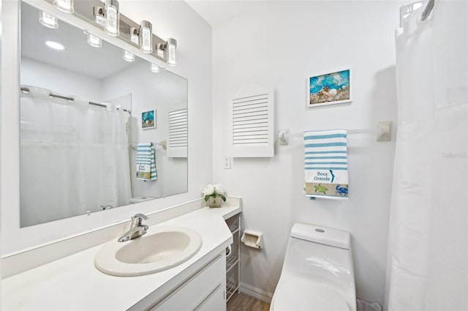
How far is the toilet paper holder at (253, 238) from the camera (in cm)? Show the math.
Edge pixels: (240, 238), (262, 238)
Physical size ≈ 18.0 cm
Apparent size = 262 − 240 = 22 px
Focal length ≈ 210 px
Depth = focal length × physical size / apparent size = 210 × 18.0 / 22 = 171.8 cm
